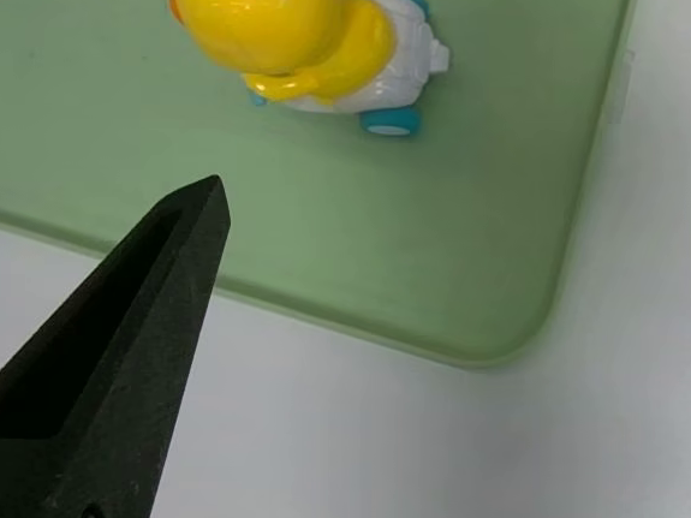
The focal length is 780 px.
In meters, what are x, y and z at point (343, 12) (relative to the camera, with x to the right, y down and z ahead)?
(0.000, -0.086, 0.273)

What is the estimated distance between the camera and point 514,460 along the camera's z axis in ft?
1.012

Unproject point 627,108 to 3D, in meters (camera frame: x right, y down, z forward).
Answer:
(0.114, -0.061, 0.302)

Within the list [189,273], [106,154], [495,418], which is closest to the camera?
[189,273]

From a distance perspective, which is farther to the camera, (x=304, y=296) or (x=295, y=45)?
(x=304, y=296)

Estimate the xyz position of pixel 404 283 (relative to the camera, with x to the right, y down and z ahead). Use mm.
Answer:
(26, 10, 331)

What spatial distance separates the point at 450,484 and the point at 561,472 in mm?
46

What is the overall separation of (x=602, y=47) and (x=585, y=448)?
0.162 metres

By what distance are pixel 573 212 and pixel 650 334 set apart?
0.187ft

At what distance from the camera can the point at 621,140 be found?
0.991 ft

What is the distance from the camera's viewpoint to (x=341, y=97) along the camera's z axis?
1.020ft

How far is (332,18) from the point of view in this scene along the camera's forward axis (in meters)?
0.261

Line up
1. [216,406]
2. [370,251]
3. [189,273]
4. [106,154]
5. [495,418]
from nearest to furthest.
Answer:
[189,273] < [495,418] < [370,251] < [216,406] < [106,154]

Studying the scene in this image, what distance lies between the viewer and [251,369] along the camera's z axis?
1.169ft

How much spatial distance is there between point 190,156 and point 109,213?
0.050 metres

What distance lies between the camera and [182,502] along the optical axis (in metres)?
0.364

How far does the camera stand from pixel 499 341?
31.3cm

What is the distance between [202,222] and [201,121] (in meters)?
0.269

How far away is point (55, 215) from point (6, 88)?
75mm

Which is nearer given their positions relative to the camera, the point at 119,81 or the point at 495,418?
the point at 495,418

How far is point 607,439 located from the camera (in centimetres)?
29.5

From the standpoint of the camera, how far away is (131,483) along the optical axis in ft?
0.308
